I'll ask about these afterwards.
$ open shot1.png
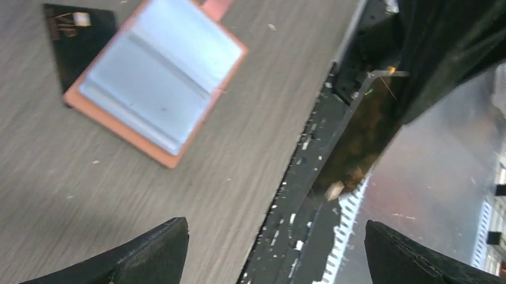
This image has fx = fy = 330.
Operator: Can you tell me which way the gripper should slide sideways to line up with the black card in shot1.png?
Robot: left
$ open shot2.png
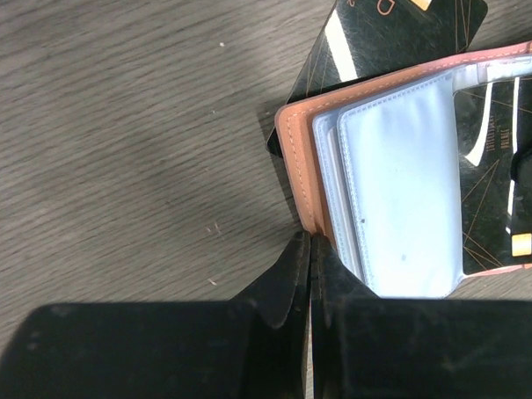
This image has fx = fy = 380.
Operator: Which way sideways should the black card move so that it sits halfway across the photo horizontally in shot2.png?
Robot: left
